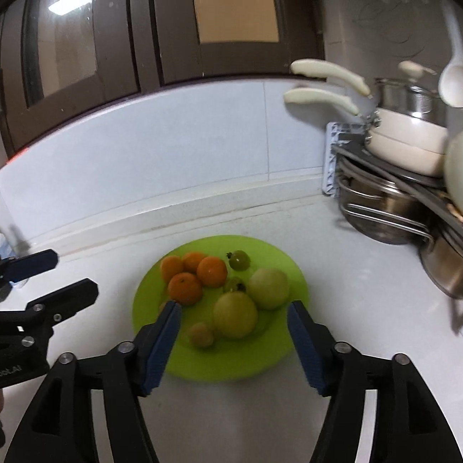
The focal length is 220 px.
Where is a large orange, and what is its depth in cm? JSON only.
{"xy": [212, 269], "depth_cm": 27.2}
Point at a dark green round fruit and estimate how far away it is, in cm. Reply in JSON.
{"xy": [239, 261], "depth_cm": 29.8}
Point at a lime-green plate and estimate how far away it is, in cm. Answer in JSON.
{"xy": [225, 360], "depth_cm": 20.1}
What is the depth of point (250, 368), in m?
0.189
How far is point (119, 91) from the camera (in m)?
0.299
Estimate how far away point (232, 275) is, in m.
0.304
